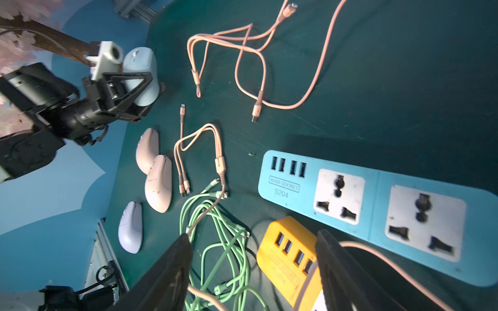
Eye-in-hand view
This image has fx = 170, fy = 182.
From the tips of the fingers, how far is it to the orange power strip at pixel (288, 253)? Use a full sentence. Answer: The straight-line distance between the gripper tips and the orange power strip at pixel (288, 253) is 3 inches.
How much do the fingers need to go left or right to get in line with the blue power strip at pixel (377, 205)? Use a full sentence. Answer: The left-right offset of the blue power strip at pixel (377, 205) with respect to the end effector is 4 inches to the right.
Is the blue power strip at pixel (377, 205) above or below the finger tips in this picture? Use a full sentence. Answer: In the picture, the blue power strip at pixel (377, 205) is above the finger tips.
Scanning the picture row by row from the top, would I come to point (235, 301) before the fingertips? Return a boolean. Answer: False.
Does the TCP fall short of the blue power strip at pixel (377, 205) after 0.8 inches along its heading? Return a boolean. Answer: true
